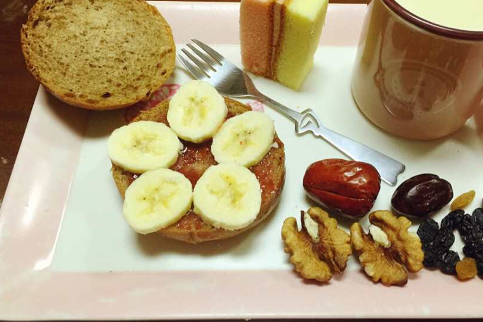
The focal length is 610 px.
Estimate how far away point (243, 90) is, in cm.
34.3
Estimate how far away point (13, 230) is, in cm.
27.7
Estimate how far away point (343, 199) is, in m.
0.284
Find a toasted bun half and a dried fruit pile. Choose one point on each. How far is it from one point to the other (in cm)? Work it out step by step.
Toasted bun half: at (199, 165), depth ≈ 29.5 cm
Dried fruit pile: at (473, 240), depth ≈ 28.2 cm
Difference across the image ≈ 13.4 cm
Depth difference = 29.5 - 28.2 = 1.3 cm
Straight-line distance = √(difference across the image² + depth difference²) = √(13.4² + 1.3²) = 13.5 cm
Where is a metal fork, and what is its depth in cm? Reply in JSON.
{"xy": [303, 120], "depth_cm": 33.0}
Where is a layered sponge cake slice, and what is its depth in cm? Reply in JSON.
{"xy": [280, 26], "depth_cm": 32.4}
